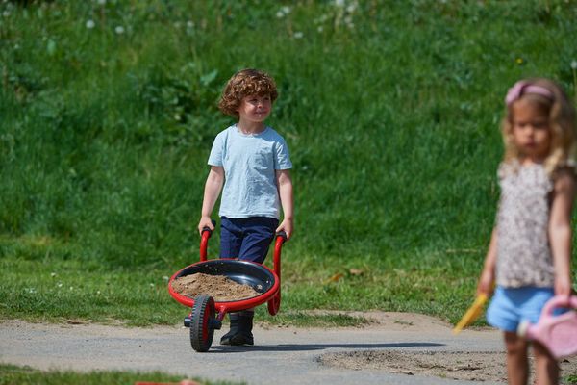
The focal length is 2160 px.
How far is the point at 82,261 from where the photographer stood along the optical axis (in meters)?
20.8

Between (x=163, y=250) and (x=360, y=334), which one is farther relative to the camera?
(x=163, y=250)

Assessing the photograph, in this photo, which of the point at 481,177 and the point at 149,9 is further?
the point at 149,9

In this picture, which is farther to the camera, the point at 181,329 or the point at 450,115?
the point at 450,115

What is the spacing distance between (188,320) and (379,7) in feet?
60.0

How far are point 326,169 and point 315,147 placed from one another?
395 millimetres

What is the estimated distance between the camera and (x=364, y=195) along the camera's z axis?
76.3 ft

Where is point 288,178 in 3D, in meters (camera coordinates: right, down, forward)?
(0.00, -0.09, 14.09)

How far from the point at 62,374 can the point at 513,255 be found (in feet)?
8.16

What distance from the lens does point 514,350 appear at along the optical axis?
903cm

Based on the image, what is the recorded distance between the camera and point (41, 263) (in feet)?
66.7

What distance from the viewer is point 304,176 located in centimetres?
2386

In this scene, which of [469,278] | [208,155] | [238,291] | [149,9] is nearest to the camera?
[238,291]

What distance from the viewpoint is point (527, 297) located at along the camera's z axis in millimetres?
8883

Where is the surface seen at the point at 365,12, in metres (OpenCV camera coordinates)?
(1.08, -2.50, 30.12)

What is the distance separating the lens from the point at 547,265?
28.8ft

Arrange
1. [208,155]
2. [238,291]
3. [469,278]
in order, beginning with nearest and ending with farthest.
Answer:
[238,291], [469,278], [208,155]

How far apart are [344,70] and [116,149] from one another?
3.99 m

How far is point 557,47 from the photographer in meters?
28.1

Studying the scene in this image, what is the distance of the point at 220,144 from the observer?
14203 millimetres

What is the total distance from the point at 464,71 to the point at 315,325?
39.7ft

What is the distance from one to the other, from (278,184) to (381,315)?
3.15 meters

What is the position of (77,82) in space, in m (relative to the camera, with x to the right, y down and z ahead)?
(-2.59, -1.35, 26.45)
